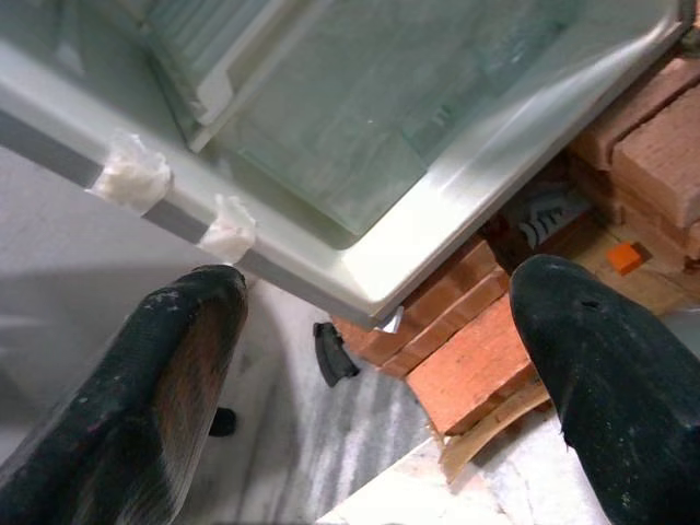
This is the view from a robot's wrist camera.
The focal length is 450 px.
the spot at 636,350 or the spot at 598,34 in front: The spot at 636,350
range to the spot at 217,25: 39.9 centimetres
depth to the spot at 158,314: 6.8 centimetres
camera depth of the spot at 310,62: 40.4 centimetres
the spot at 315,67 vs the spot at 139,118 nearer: The spot at 139,118
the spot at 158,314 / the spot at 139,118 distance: 33.9 centimetres
